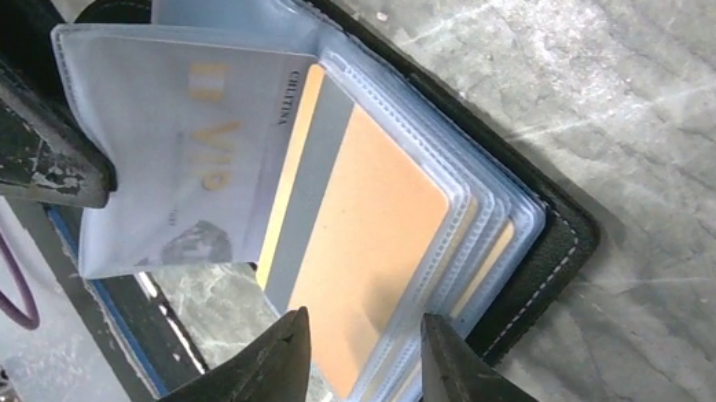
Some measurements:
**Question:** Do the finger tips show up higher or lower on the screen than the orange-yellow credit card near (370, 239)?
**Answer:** lower

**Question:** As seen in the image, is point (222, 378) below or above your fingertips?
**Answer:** below

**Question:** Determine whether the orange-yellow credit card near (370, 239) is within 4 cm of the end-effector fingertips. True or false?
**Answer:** true

